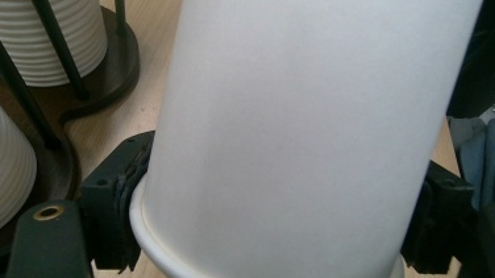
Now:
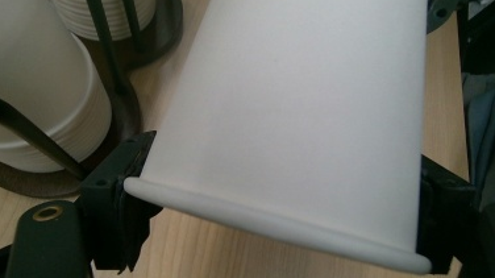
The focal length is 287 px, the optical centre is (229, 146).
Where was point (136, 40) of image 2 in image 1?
[75, 84]
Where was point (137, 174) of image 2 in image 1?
on the gripper
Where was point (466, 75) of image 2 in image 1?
[450, 119]
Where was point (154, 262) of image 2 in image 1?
out of view
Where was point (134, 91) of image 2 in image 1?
[72, 145]
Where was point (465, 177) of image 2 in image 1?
hidden
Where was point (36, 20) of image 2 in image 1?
out of view
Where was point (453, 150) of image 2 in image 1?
hidden
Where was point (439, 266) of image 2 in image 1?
on the gripper
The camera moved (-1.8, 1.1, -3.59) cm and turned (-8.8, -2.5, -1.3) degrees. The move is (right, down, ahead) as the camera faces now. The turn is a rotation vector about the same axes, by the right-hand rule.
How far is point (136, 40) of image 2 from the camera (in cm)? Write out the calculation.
Match in image 1: (75, 84)
Lens distortion: small
Corrected for the turn = (75, 84) rotated by (8.8, 2.5, 1.3) degrees = (86, 34)
Parallax in x = 86 - 136 = -50 px
Pixels from centre = 86 - 229 = -143 px
Depth = (focal length × move right - pixels from centre × move ahead) / parallax = (287 × (-1.8) - (-143) × (-3.59)) / (-50) = (-516.6 - 513.37) / (-50) = -1029.97 / (-50) = 20.6 cm
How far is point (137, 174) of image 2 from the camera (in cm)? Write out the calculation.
Match in image 1: it moves with the camera, so can't triangulate
Estimated depth ≈ 7.4 cm
